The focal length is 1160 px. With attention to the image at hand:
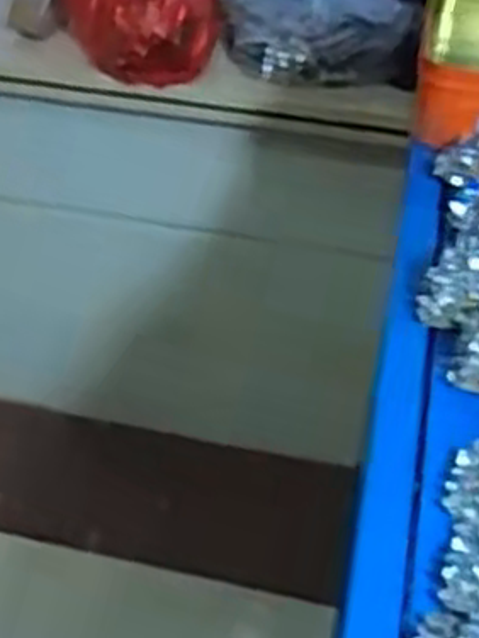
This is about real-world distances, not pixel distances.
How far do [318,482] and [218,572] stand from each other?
17.4 cm

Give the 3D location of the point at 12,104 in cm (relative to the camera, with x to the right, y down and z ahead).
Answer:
(-24.6, -23.2, 123.5)

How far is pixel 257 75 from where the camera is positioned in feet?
3.808

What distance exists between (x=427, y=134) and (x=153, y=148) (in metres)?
0.531

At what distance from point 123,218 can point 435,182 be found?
2.113 feet

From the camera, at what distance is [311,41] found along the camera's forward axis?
1.138 metres

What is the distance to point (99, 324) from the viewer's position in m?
1.416

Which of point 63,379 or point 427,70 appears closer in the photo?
point 427,70

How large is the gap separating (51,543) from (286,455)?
0.999 ft

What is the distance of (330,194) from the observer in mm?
1203

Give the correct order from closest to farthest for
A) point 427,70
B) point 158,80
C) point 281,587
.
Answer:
point 427,70 → point 158,80 → point 281,587

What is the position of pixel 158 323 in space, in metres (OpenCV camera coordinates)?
(-0.096, 0.005, 1.392)

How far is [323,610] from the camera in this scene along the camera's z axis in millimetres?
1277

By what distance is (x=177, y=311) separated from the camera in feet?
4.500

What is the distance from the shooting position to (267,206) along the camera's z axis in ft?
4.048

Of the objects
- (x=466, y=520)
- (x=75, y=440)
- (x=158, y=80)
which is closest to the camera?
(x=466, y=520)

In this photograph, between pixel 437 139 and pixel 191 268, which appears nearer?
pixel 437 139

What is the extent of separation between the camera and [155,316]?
1386 millimetres

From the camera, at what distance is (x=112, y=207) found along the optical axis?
128.9 cm

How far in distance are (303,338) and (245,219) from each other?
0.170m

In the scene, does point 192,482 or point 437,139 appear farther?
point 192,482

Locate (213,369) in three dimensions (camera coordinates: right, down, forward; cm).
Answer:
(-3.3, 5.8, 141.4)

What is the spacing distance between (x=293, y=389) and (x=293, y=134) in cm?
35.2
